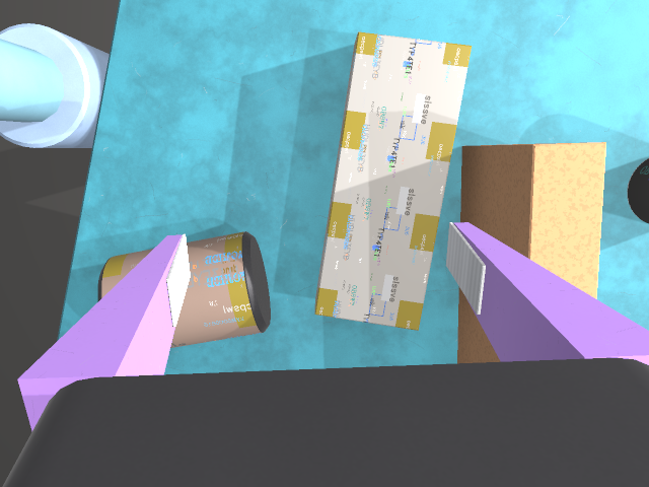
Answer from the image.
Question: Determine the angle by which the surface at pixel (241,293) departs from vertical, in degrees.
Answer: 88

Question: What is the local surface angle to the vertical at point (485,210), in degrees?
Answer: 0

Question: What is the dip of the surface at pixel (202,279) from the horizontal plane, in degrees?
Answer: 24

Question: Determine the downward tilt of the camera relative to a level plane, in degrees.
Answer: 81

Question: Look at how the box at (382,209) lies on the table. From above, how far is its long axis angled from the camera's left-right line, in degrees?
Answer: 81

